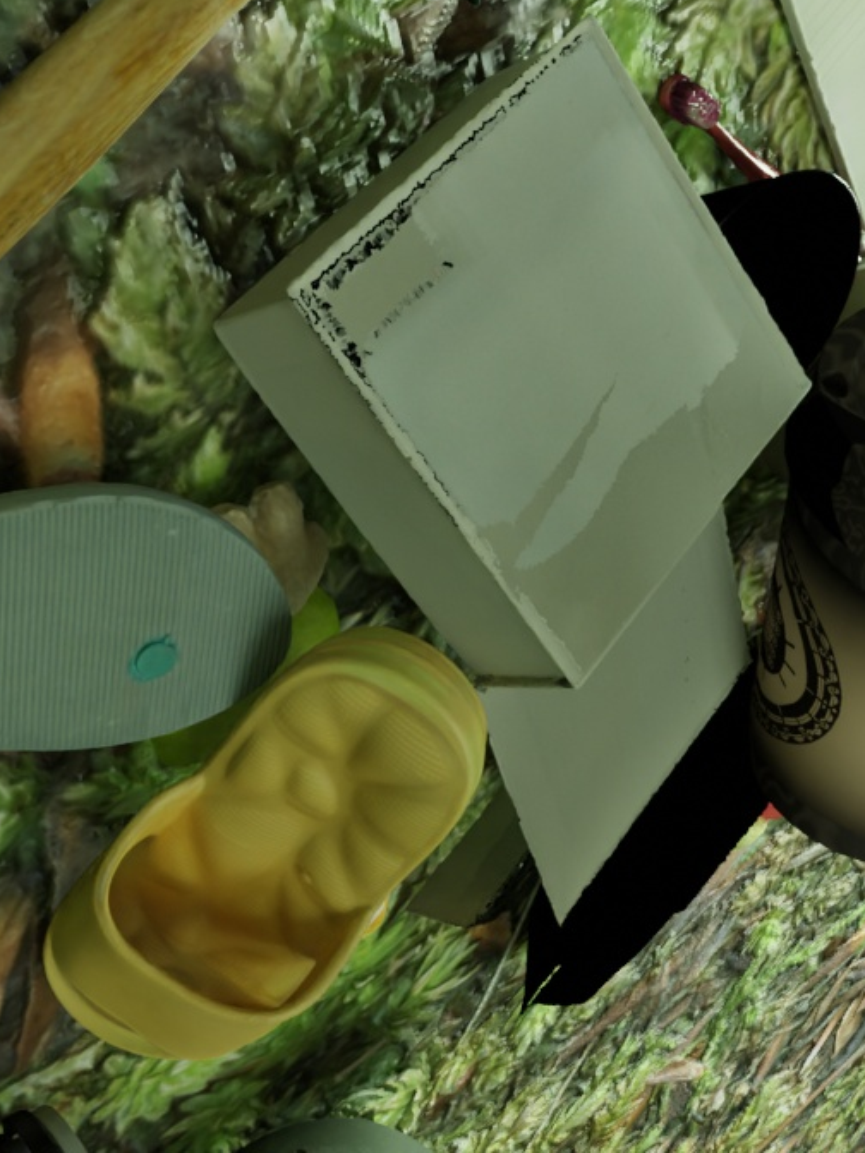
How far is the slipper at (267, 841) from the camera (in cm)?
58.6
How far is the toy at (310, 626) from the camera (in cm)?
60.8
